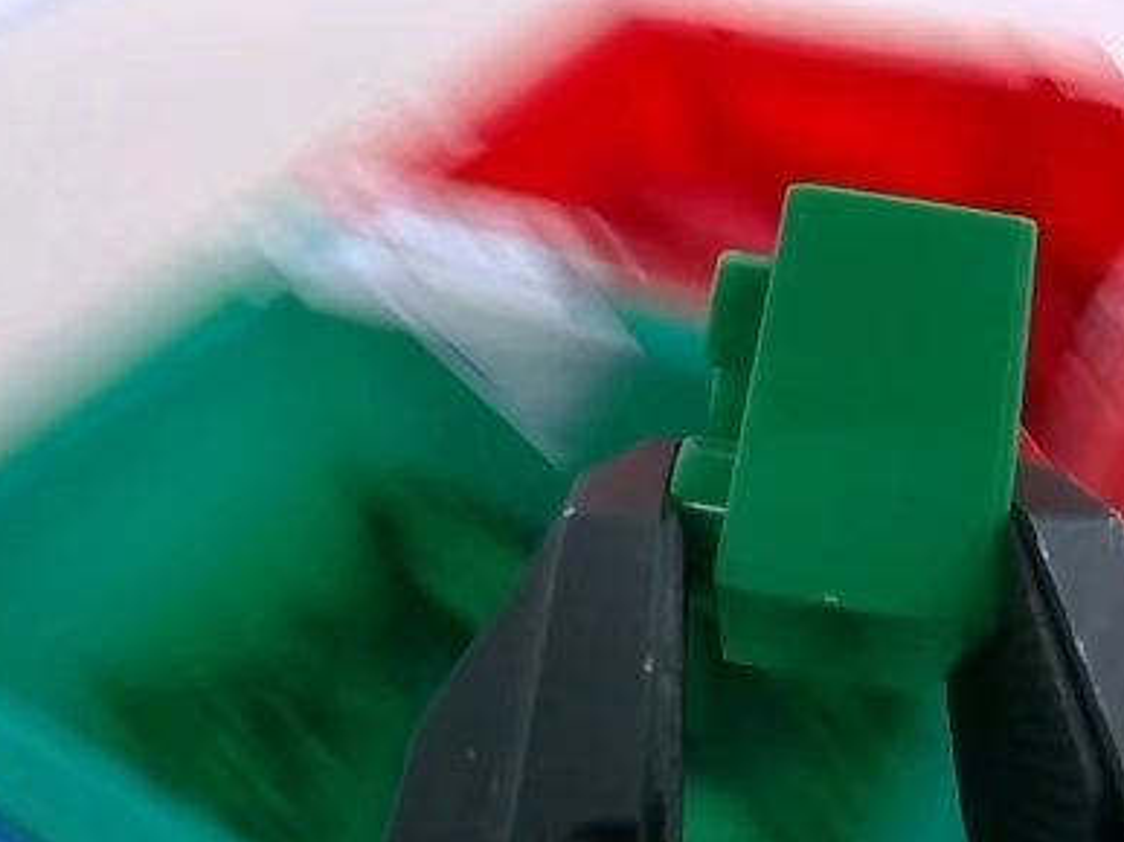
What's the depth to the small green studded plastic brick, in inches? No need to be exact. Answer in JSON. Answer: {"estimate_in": 3}
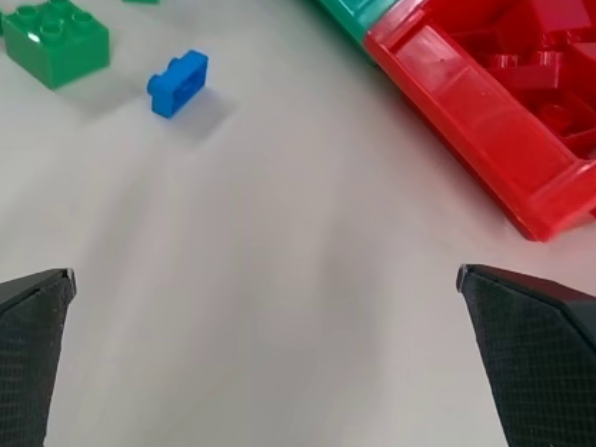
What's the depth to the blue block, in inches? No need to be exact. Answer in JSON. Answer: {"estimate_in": 9}
